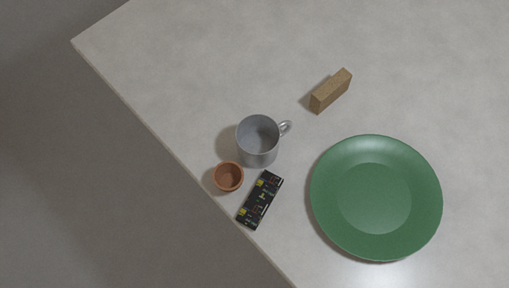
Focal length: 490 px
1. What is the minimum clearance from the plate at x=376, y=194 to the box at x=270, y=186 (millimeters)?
50
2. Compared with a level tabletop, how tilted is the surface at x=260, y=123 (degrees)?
89
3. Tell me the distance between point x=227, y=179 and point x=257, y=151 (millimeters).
80
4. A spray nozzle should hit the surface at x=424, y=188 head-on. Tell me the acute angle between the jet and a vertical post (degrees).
23
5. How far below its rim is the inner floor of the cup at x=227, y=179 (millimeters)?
34
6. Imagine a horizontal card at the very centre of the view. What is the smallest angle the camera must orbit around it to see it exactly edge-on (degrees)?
66
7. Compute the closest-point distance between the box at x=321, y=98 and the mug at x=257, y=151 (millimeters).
66
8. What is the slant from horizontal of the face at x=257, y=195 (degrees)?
0
